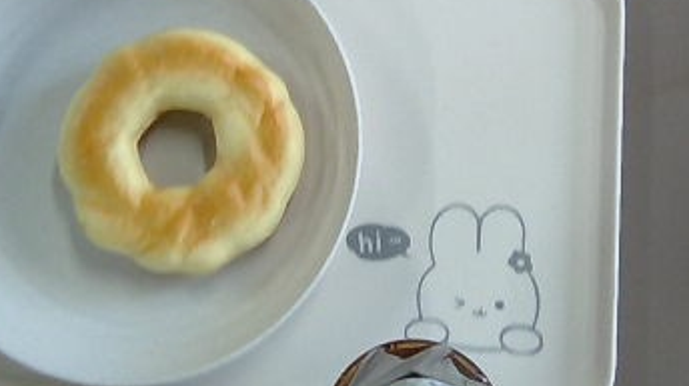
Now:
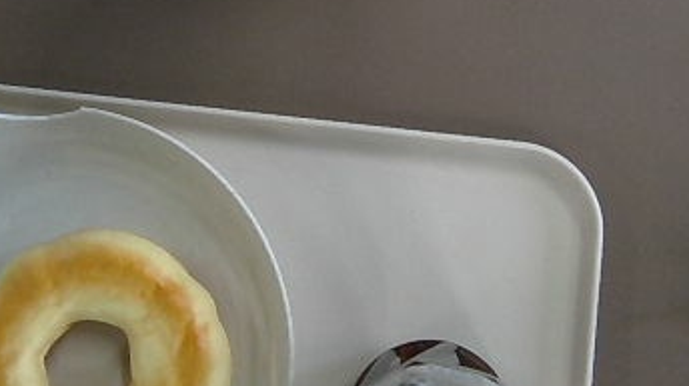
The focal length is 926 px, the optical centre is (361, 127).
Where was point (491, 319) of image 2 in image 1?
[530, 95]
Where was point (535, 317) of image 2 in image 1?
[569, 91]
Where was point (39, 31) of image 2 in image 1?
out of view
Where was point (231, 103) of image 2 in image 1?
out of view
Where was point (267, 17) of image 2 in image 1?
out of view
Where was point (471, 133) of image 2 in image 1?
out of view
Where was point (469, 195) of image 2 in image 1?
out of view
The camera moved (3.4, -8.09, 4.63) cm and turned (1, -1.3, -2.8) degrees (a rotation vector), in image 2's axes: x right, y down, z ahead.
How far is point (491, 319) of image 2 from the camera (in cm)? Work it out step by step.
Match in image 1: (530, 95)
Lens distortion: small
Without the rotation = (530, 95) rotated by (-1, 1.3, 2.8) degrees = (553, 120)
Parallax in y = 120 - 319 = -199 px
Pixels from centre = 120 - 127 = -7 px
Depth = (focal length * move down - pixels from centre * move ahead) / parallax = (926 * (-8.09) - (-7) * 4.63) / (-199) = (-7491.34 - (-32.41)) / (-199) = -7458.93 / (-199) = 37.5 cm
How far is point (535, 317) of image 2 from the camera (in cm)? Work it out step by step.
Match in image 1: (569, 91)
Lens distortion: small
Without the rotation = (569, 91) rotated by (-1, 1.3, 2.8) degrees = (592, 118)
Parallax in y = 118 - 317 = -199 px
Pixels from centre = 118 - 127 = -9 px
Depth = (focal length * move down - pixels from centre * move ahead) / parallax = (926 * (-8.09) - (-9) * 4.63) / (-199) = (-7491.34 - (-41.67)) / (-199) = -7449.67 / (-199) = 37.4 cm
